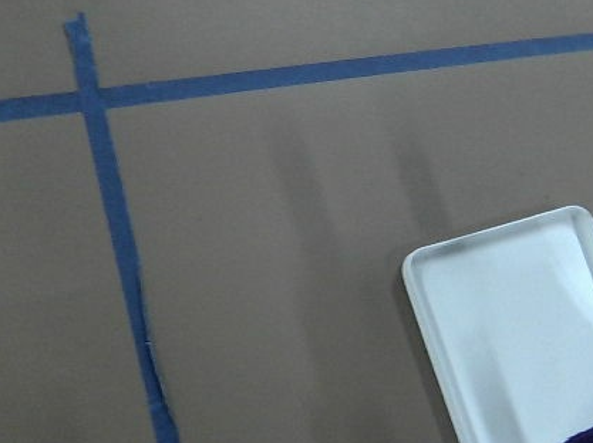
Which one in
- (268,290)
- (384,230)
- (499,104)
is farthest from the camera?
(499,104)

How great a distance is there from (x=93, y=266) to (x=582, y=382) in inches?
9.45

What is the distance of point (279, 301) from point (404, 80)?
0.133m

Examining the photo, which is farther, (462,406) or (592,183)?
(592,183)

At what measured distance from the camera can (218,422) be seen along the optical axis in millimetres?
277

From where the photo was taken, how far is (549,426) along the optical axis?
0.313 meters

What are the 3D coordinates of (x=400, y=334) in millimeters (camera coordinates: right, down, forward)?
(49, 53, 307)

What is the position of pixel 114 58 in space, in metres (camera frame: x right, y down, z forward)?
(-0.083, -0.074, 0.307)

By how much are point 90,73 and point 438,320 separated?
0.646 feet

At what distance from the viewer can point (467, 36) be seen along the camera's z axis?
359 millimetres

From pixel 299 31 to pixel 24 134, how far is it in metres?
0.139

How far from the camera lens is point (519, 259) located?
332 millimetres

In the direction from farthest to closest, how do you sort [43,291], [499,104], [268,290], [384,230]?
1. [499,104]
2. [384,230]
3. [268,290]
4. [43,291]

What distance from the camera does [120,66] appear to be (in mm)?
307

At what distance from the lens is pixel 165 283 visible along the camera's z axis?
0.942ft

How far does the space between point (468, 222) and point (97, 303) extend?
181 millimetres

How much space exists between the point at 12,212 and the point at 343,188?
148mm

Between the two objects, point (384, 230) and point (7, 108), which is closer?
point (7, 108)

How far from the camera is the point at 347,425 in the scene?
11.44 inches

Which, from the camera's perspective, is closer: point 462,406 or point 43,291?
point 43,291

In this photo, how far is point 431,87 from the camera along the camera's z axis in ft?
1.134

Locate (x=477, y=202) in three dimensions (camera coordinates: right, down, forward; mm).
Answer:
(91, -9, 335)

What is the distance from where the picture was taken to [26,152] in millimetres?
287
